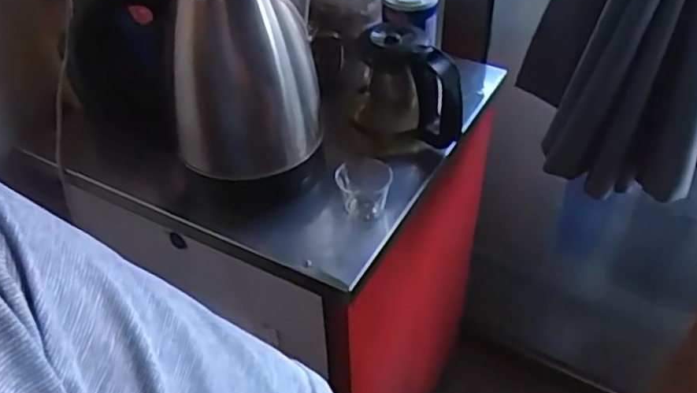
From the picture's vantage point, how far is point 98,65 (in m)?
0.62

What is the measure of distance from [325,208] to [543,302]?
900mm

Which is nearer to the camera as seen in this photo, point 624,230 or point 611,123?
point 611,123

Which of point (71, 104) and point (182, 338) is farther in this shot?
point (71, 104)

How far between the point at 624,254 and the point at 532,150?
1.098 feet

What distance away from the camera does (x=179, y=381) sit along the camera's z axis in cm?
27.3

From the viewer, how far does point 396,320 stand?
130.3 centimetres

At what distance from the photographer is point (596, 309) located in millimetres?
1351

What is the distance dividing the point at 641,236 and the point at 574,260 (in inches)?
5.72

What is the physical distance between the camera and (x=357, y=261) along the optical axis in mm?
589

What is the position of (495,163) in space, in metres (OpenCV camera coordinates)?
(0.289, -0.065, 1.225)

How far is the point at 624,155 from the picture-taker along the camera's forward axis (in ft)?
2.23

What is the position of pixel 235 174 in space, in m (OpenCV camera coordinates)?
(-0.110, -0.022, 0.616)

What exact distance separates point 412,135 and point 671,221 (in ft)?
2.52

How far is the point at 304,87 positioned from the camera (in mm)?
612

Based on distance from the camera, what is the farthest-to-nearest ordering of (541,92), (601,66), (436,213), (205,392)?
(436,213) → (541,92) → (601,66) → (205,392)

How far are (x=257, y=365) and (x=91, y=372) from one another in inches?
3.27

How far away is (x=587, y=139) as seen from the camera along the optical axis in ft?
2.26

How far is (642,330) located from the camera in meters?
1.33

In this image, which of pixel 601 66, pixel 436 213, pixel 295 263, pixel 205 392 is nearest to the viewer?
pixel 205 392

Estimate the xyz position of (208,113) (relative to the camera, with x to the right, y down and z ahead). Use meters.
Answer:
(-0.130, -0.077, 0.589)

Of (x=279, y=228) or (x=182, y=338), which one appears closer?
(x=182, y=338)

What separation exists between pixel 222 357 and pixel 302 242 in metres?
0.33
